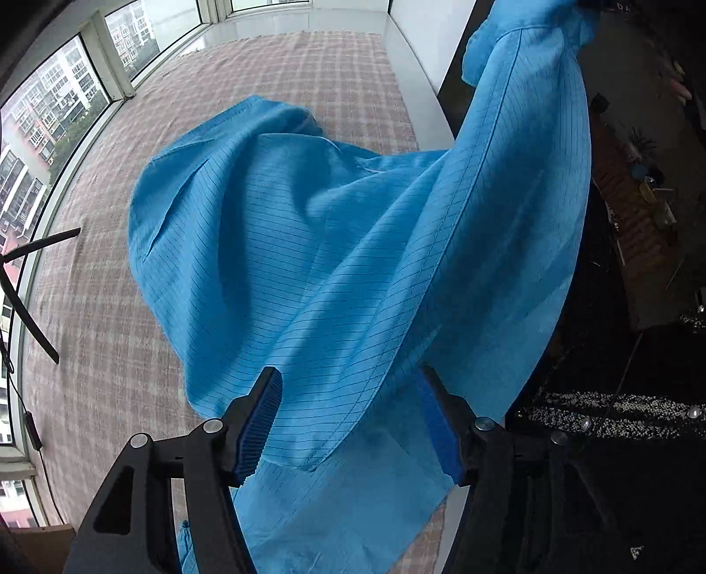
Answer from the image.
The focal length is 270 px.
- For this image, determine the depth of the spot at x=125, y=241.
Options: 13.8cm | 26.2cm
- 26.2cm
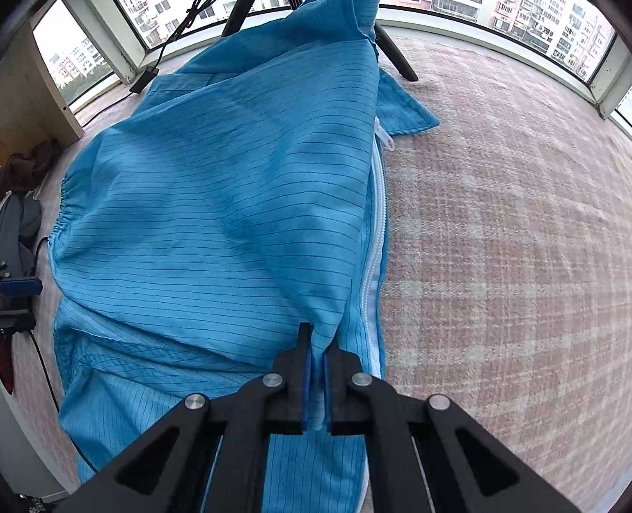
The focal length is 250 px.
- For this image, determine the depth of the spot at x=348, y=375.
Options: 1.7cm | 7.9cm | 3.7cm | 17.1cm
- 7.9cm
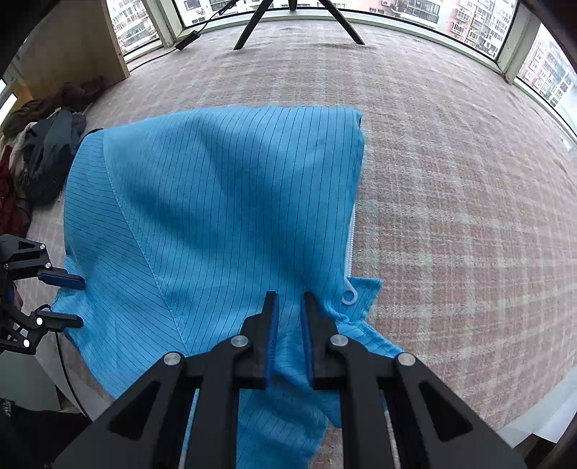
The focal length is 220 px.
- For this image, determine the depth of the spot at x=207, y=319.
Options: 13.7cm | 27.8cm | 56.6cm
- 13.7cm
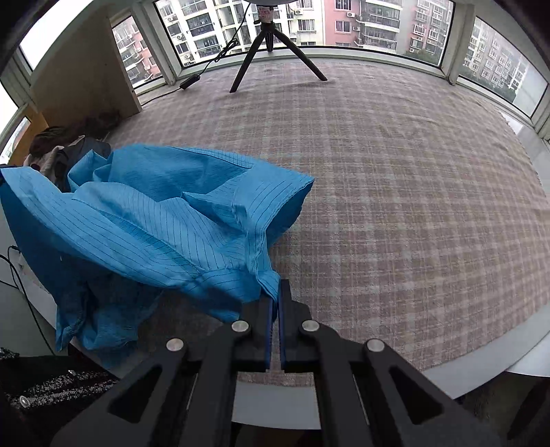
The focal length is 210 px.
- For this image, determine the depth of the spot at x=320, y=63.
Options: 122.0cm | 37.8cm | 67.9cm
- 37.8cm
